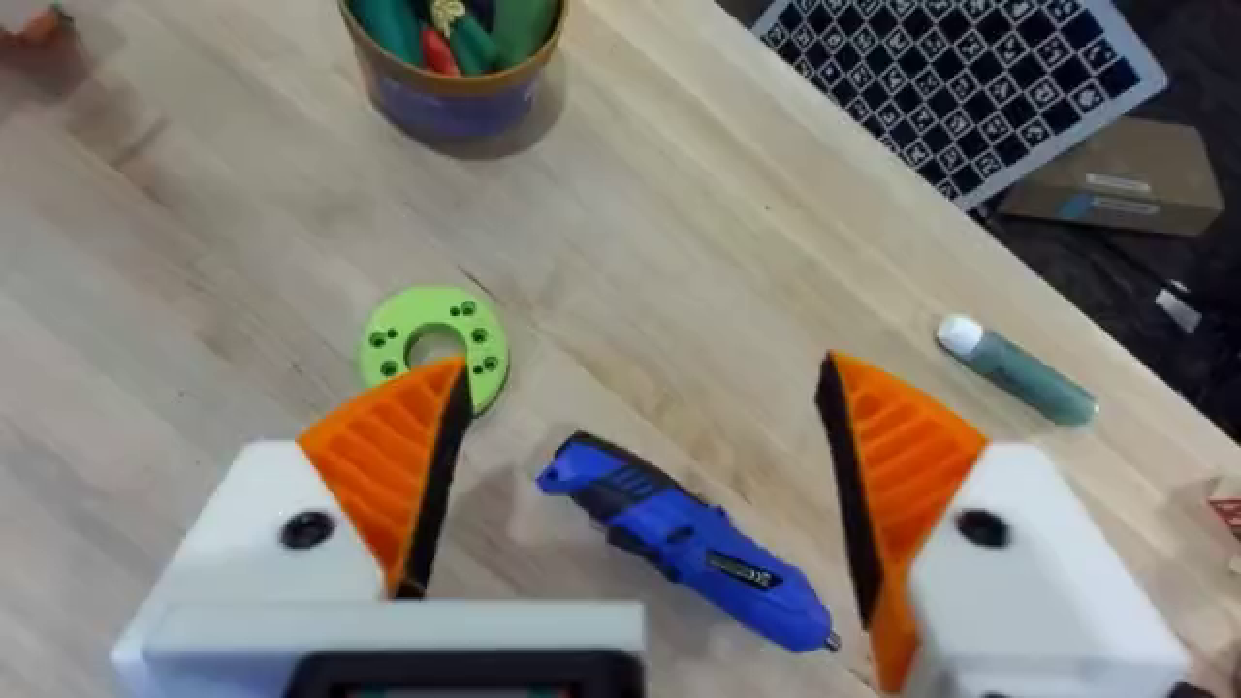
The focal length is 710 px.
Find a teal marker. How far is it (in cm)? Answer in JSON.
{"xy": [1018, 369], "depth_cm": 54.2}
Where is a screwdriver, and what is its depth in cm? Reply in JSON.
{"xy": [691, 553], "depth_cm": 36.5}
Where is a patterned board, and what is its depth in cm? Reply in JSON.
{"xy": [953, 78], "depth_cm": 145.4}
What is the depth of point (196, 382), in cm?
41.8
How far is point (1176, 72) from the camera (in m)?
2.210
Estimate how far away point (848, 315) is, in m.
0.545
